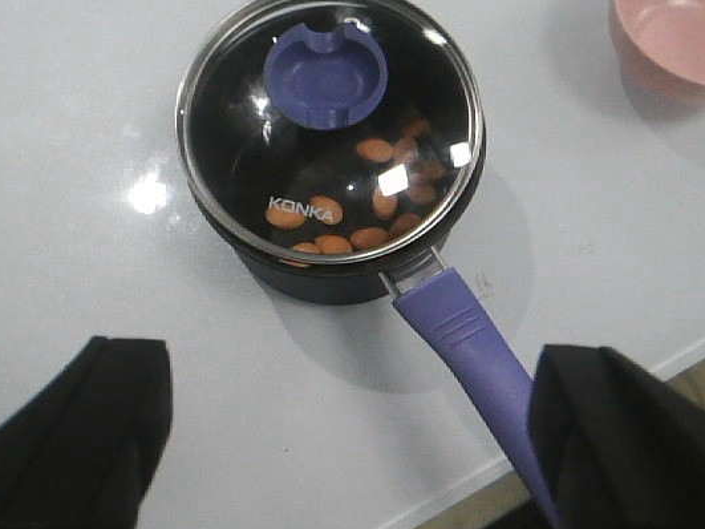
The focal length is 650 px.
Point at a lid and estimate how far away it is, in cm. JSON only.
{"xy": [329, 116], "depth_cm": 31.9}
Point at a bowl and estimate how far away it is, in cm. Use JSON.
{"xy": [689, 7], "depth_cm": 47.9}
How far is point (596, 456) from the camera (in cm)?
8.2
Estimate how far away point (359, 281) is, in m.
0.36
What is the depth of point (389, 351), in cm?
41.3
